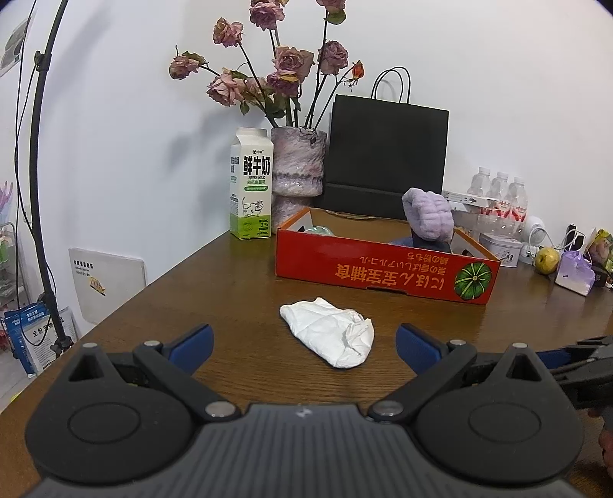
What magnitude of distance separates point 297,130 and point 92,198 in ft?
2.537

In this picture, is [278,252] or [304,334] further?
[278,252]

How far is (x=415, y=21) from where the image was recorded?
0.532 m

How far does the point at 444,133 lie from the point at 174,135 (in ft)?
2.286

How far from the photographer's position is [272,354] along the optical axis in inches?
9.71

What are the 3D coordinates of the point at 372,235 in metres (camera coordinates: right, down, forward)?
(0.143, -0.042, 0.593)

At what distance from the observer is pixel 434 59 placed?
1.849 ft

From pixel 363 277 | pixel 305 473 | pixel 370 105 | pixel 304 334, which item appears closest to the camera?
pixel 305 473

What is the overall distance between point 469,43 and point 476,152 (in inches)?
13.02

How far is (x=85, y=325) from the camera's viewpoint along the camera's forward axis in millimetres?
972

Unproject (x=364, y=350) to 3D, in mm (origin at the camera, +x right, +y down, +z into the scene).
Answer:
(53, 84, 242)

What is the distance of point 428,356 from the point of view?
10.0cm

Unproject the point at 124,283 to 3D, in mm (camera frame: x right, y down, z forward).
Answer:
(-633, 98, 859)

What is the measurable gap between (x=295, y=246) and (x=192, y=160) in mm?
511

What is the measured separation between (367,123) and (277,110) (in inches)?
7.57

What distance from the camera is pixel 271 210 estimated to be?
64.0cm

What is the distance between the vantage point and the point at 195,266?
431mm

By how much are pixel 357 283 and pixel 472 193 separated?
0.484 meters

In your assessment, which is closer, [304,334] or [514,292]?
[304,334]

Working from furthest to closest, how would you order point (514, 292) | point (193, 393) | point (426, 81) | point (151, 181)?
point (151, 181)
point (426, 81)
point (514, 292)
point (193, 393)

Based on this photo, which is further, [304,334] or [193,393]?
[304,334]

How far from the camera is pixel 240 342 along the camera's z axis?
259mm

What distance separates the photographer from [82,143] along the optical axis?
72.9cm
